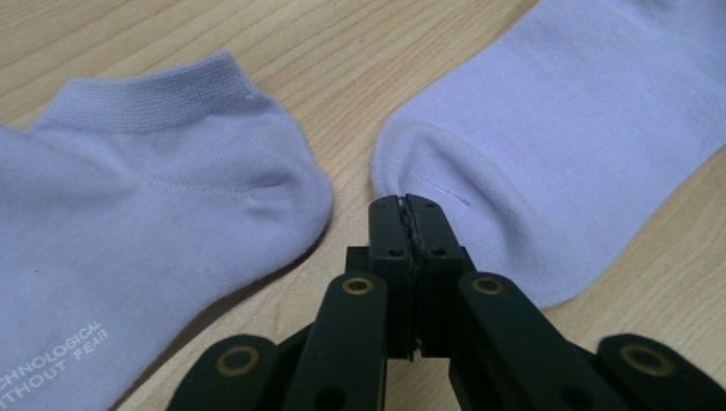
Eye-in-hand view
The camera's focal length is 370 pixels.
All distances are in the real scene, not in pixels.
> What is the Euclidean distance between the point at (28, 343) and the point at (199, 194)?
~0.060 m
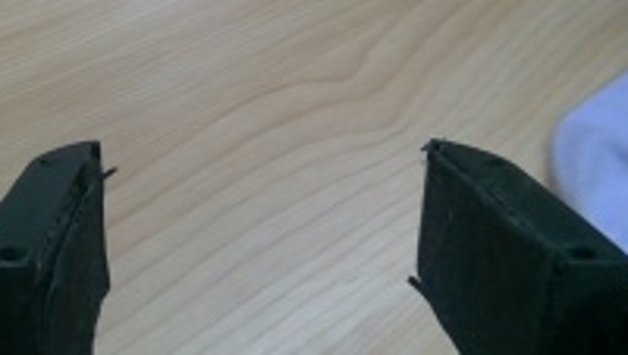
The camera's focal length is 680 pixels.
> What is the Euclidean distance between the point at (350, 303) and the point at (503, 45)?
~0.129 m
